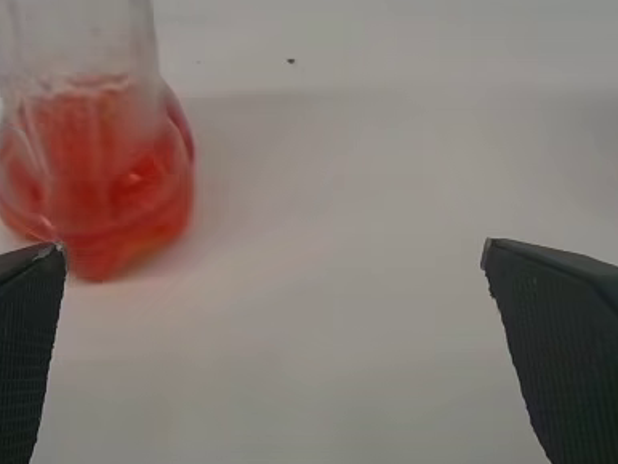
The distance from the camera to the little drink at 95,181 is 6.7 in.
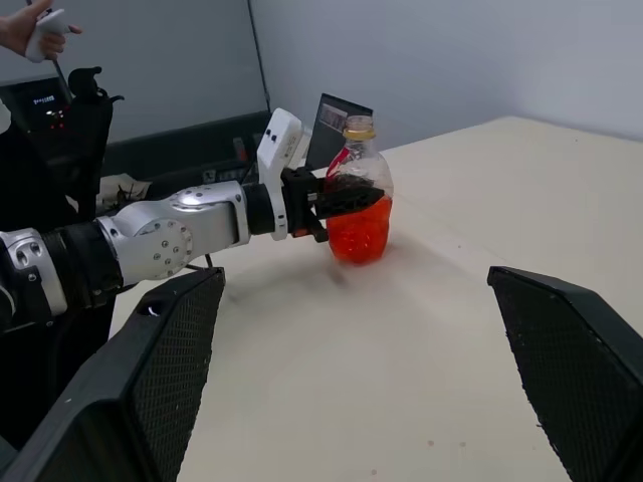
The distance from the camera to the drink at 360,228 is 16.0 in.
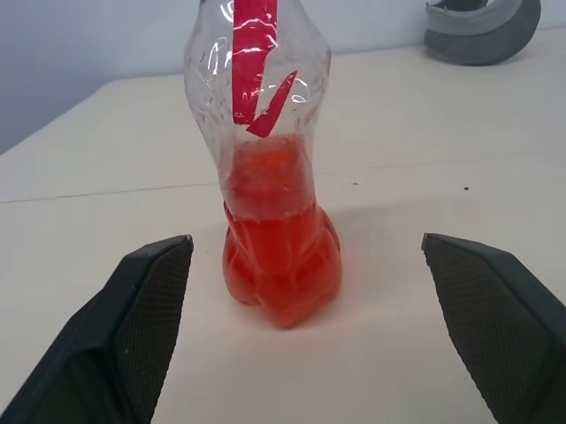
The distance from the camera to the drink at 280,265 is 5.6 in.
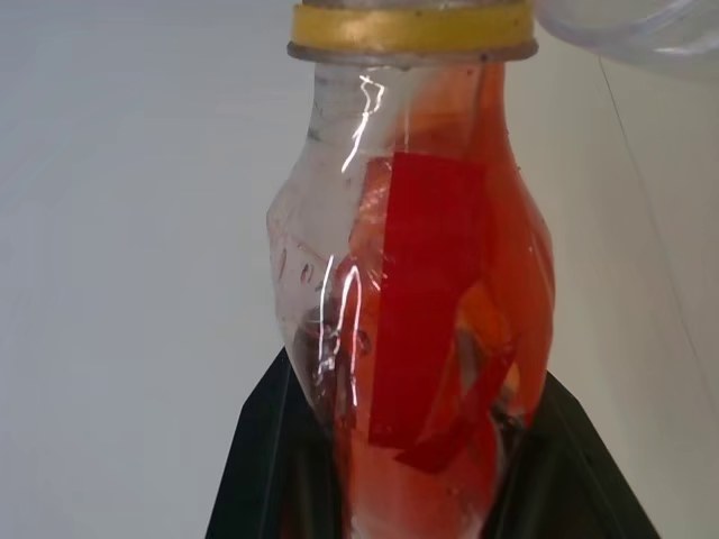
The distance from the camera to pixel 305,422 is 2.5 in.
